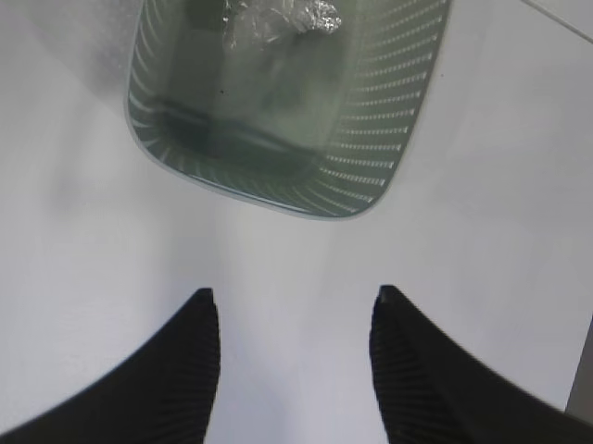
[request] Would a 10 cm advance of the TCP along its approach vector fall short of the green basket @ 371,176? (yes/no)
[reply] Yes
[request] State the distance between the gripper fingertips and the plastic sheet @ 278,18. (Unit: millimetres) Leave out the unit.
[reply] 222
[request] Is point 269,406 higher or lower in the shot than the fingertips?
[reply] Lower
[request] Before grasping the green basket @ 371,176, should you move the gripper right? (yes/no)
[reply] Yes
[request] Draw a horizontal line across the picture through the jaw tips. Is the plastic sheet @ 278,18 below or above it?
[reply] Above
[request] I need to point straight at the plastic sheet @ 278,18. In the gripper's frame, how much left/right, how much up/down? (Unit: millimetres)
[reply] left 6, up 61
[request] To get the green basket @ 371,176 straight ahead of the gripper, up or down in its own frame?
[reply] down
